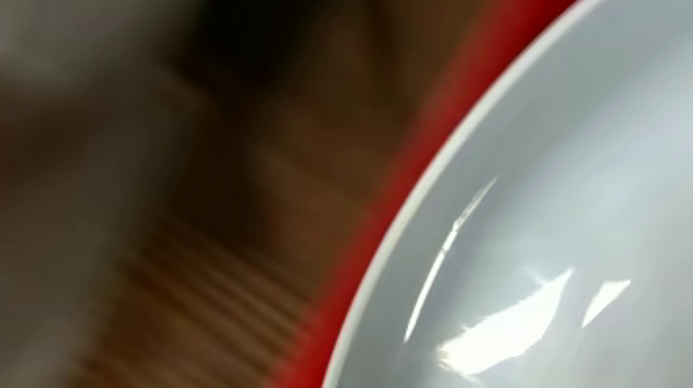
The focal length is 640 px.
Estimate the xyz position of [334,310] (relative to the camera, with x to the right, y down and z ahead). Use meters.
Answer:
(-0.003, 0.028, 0.152)

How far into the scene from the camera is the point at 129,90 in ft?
0.482

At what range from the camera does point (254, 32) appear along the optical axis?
148 millimetres

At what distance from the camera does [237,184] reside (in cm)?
15.3

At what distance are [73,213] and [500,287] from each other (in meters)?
0.100

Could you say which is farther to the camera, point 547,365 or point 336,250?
point 336,250

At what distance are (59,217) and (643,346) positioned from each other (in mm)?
123

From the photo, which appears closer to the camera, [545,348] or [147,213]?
[545,348]

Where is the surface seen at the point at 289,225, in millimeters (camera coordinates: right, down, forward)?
(-14, 8, 152)

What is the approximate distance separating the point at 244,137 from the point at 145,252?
4.0 centimetres

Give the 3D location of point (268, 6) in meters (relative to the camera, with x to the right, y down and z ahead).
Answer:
(-0.018, -0.042, 0.146)

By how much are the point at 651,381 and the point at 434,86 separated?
2.88 inches

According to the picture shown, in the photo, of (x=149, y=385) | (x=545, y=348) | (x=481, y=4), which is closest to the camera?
(x=545, y=348)

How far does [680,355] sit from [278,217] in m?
0.088

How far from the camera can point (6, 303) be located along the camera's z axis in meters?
0.140

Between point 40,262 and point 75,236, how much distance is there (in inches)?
0.41

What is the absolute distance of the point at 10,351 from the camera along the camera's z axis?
14.9 centimetres

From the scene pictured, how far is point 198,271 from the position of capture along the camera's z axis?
157 millimetres

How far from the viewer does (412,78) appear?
14.3 cm

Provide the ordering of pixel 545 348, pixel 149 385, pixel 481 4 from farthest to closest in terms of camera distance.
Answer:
1. pixel 149 385
2. pixel 481 4
3. pixel 545 348

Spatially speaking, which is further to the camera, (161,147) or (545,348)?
(161,147)

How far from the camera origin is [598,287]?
10.5cm

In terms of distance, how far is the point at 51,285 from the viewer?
151 mm
